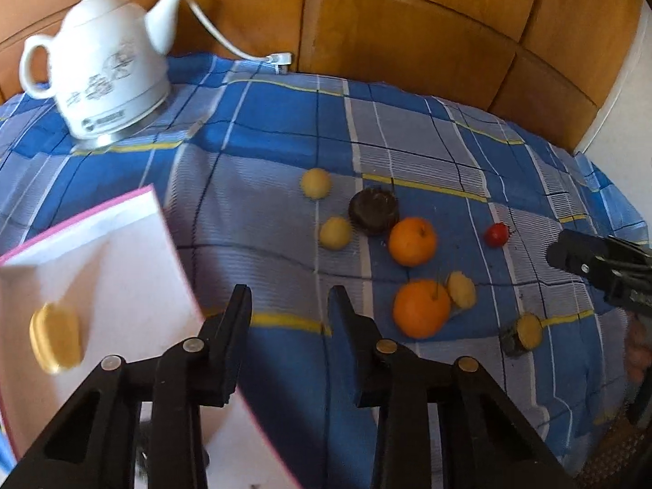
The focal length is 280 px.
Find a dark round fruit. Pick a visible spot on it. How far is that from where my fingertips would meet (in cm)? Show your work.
Where the fingertips would meet: at (287, 291), depth ≈ 13.1 cm
Dark round fruit: at (374, 207), depth ≈ 21.7 cm
Ahead = object depth − fingertip depth = 21.7 − 13.1 = 8.6 cm
Right of the fingertips ≈ 7.0 cm
Down from the fingertips ≈ -4.4 cm
Distance = √(ahead² + right² + down²) = √(8.6² + 7.0² + (-4.4)²) = 11.9 cm
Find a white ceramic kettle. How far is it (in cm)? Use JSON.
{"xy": [108, 68], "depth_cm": 20.6}
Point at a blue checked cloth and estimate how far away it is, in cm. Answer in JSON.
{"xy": [226, 158], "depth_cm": 25.0}
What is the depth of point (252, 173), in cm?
24.4
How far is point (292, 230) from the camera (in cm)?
21.7
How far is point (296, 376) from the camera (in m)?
0.14
